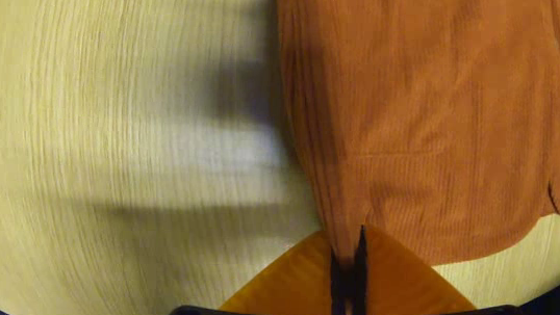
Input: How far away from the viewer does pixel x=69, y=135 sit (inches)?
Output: I'd estimate 6.6 in.
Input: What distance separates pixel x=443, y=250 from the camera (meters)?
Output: I'd estimate 0.200 m.
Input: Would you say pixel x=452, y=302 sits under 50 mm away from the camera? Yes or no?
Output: No.
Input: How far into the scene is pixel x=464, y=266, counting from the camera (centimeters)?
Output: Looks like 21.5 cm.
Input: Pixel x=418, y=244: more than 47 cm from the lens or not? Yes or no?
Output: No.
